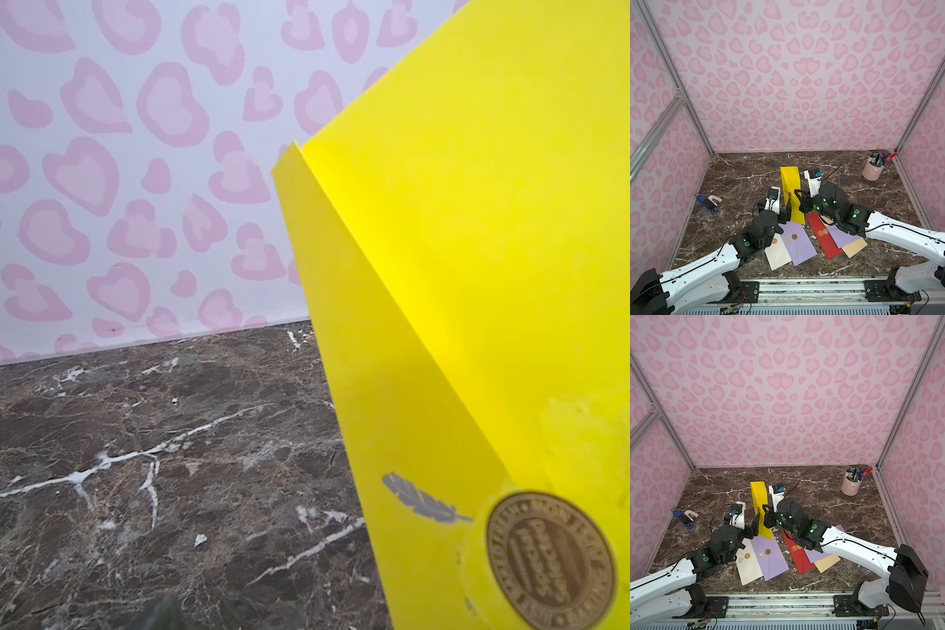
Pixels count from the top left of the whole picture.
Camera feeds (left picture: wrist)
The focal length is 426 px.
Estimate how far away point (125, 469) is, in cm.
40.0
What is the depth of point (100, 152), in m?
0.445
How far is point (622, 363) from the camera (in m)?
0.068
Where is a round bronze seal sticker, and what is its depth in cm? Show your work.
Pixel: (548, 563)
Endpoints: (498, 583), (605, 539)
Size in pixels = sqrt((605 - 498)^2 + (583 - 539)^2) = 116 px
Actual size ≈ 2.1 cm
Depth = focal length * actual size / size in pixels = 426 * 2.1 / 116 = 7.7 cm
